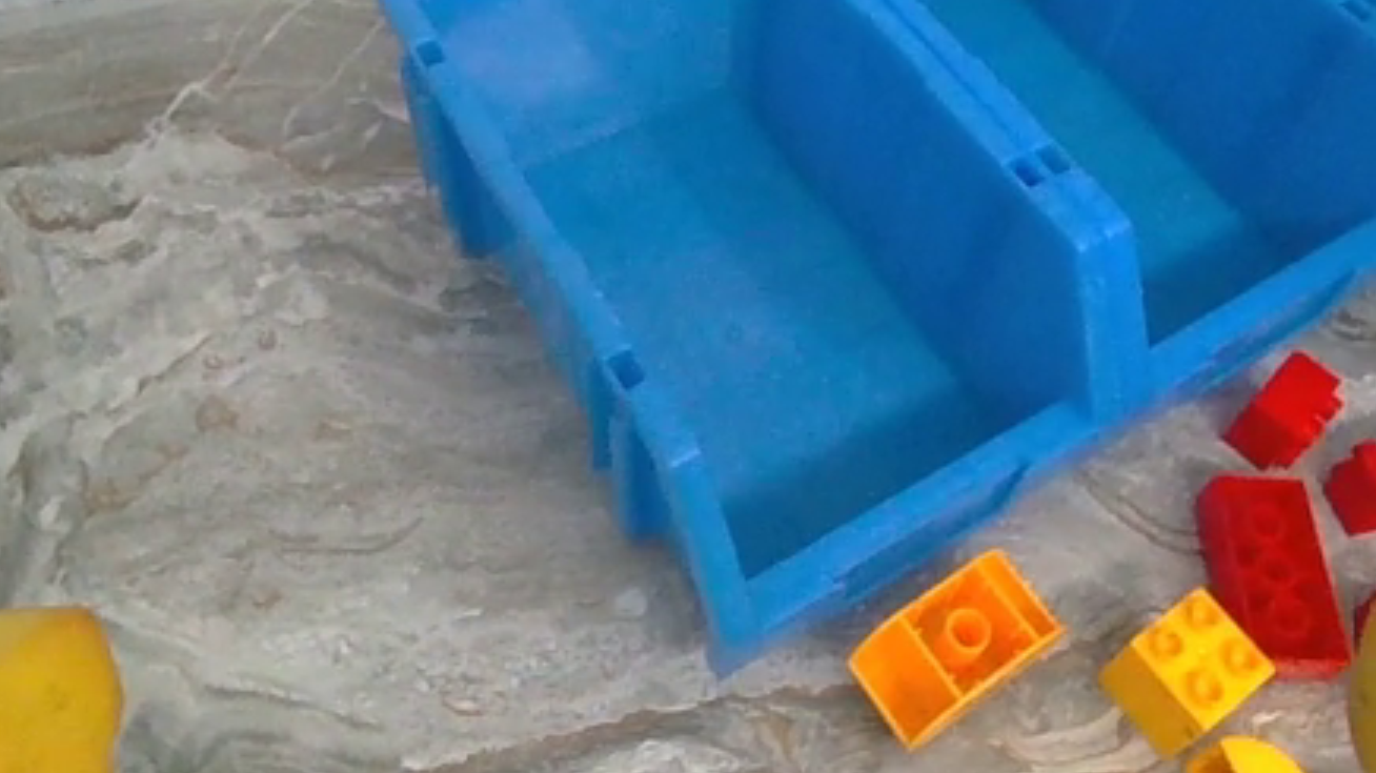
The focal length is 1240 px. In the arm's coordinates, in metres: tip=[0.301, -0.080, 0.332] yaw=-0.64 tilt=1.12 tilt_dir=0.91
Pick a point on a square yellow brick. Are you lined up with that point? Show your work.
Square yellow brick: at (1194, 664)
Going straight down, the gripper lands: below the picture
Error right in the picture ≈ 0.153 m
Error up in the picture ≈ 0.095 m
Picture right, in the arm's axes = (cos(yaw), sin(yaw)) = (cos(-0.64), sin(-0.64)) = (0.802, -0.597)
Picture up, in the arm's axes = (-sin(yaw), cos(yaw)) = (0.597, 0.802)
Move = error right × picture right + error up × picture up = 0.153 × (0.802, -0.597) + 0.095 × (0.597, 0.802) = (0.179, -0.015) m
New position = tip + move = (0.301, -0.080) + (0.179, -0.015) = (0.480, -0.095) m
Length of the move = √(0.179² + (-0.015)²) = 0.180 m
Lined up (within 0.02 m)? 0.180 ≥ 0.02, so no
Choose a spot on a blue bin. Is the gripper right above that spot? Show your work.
Blue bin: at (907, 149)
Going straight down, the gripper lands: below the picture
Error right in the picture ≈ 0.072 m
Error up in the picture ≈ 0.256 m
Picture right, in the arm's axes = (cos(yaw), sin(yaw)) = (cos(-0.64), sin(-0.64)) = (0.802, -0.597)
Picture up, in the arm's axes = (-sin(yaw), cos(yaw)) = (0.597, 0.802)
Move = error right × picture right + error up × picture up = 0.072 × (0.802, -0.597) + 0.256 × (0.597, 0.802) = (0.211, 0.162) m
New position = tip + move = (0.301, -0.080) + (0.211, 0.162) = (0.512, 0.082) m
Length of the move = √(0.211² + 0.162²) = 0.266 m
Lined up (within 0.02 m)? 0.266 ≥ 0.02, so no
